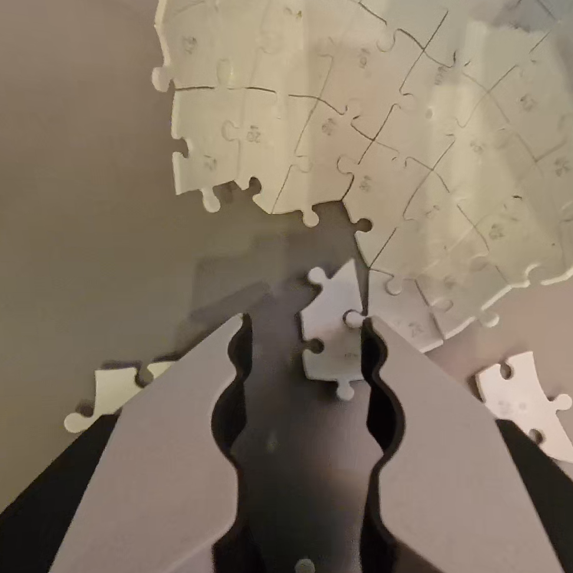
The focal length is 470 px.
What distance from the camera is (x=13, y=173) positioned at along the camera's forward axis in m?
0.169

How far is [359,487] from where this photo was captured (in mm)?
139

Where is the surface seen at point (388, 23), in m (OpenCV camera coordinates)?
(0.033, -0.078, 0.163)

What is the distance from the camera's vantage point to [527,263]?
0.481 feet

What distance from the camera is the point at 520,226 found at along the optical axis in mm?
154

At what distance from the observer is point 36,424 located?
13.7 centimetres

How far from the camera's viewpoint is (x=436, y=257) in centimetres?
16.6

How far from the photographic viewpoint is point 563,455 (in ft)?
0.485

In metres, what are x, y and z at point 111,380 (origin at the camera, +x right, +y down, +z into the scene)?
(-0.052, 0.030, 0.143)

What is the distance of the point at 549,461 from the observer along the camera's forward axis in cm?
7.8

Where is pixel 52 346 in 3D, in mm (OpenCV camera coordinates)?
(-71, 21, 147)

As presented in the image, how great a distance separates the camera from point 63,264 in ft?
0.518
